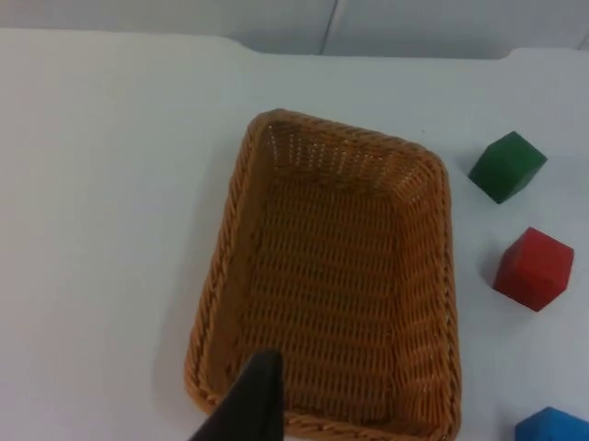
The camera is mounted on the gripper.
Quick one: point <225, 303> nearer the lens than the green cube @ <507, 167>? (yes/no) Yes.
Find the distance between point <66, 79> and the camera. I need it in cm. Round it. Approximately 59 centimeters.
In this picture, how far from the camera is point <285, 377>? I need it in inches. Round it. Approximately 18 inches.
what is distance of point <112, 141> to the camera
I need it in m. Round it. Approximately 0.55 meters.
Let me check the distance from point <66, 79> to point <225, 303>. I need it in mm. Approximately 323 millimeters.
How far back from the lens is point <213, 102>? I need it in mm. Approximately 615 millimeters.
